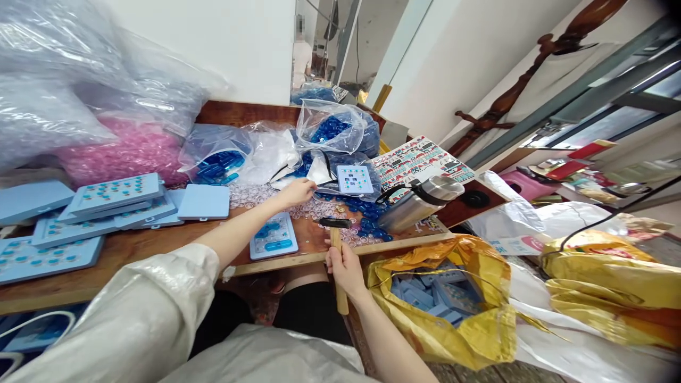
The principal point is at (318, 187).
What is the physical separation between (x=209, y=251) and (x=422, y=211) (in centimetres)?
40.0

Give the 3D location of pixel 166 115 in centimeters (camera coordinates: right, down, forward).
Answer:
(-41.8, -26.2, 46.5)

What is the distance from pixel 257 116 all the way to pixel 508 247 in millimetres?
1732

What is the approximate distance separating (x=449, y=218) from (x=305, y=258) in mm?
437

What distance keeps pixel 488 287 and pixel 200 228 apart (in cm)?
71.7

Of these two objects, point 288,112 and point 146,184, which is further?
point 288,112

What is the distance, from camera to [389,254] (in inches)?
19.67

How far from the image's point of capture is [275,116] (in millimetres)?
715

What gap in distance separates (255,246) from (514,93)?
1.08m

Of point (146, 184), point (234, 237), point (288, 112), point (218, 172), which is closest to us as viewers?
point (234, 237)

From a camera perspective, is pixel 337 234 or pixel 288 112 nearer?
pixel 337 234

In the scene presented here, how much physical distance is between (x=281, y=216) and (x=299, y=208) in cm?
6.0

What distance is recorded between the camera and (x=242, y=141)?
1.655 feet

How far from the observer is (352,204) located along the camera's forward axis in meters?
0.52

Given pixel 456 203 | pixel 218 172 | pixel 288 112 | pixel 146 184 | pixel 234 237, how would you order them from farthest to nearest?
pixel 288 112 > pixel 218 172 > pixel 456 203 > pixel 146 184 > pixel 234 237

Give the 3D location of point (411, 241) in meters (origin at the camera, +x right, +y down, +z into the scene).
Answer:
(0.250, 0.190, 0.446)

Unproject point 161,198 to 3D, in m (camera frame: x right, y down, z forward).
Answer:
(-0.370, 0.036, 0.400)

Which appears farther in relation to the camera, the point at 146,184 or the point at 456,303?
the point at 456,303

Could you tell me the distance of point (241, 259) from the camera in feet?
1.15

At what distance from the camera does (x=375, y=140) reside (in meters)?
0.57

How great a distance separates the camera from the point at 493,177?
3.427 feet

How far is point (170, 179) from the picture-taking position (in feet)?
1.52

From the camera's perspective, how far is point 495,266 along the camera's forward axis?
1.436 ft
